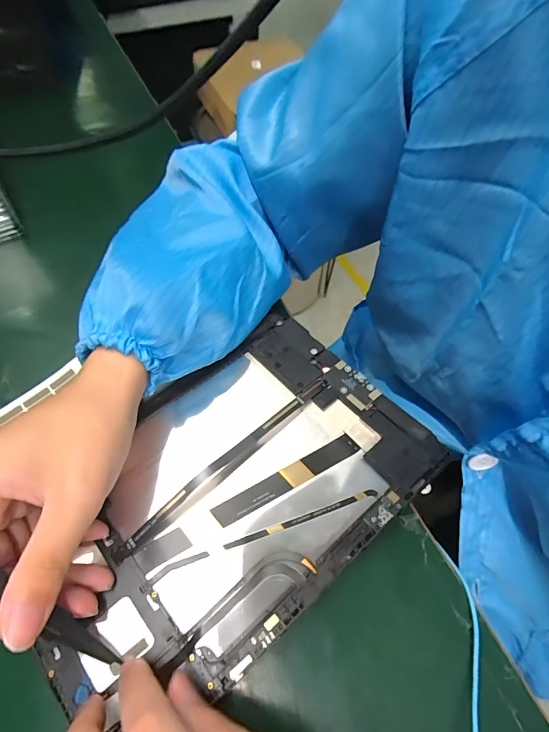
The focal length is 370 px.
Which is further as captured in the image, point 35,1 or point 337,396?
point 35,1

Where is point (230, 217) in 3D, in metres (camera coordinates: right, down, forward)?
(-0.032, -0.097, 0.266)

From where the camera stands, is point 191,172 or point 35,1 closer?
point 191,172

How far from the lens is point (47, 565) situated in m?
0.14

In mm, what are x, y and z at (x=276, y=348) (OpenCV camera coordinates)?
(0, -9, 268)

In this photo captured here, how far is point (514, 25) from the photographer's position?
0.18 meters

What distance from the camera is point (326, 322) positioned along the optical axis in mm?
1239

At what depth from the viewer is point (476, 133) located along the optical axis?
21.1 centimetres

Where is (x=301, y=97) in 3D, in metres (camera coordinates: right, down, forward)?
(0.016, -0.169, 0.265)

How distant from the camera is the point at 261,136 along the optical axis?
29.0cm

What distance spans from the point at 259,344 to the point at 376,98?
155 millimetres

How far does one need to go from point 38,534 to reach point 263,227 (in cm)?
24.5

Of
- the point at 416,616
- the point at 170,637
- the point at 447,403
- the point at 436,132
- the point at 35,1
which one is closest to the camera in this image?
the point at 170,637

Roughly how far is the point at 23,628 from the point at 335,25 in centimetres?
34.1

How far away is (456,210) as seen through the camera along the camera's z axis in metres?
0.24

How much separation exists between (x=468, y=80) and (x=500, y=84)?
0.01m

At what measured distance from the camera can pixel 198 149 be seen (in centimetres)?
29.4

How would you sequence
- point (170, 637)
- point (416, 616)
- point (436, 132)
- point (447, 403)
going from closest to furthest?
point (170, 637), point (416, 616), point (436, 132), point (447, 403)

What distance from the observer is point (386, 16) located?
0.715 feet

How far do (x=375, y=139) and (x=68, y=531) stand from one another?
0.891ft

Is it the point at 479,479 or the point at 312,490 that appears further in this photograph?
the point at 479,479

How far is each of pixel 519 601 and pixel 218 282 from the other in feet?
1.19

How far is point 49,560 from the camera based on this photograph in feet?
0.46
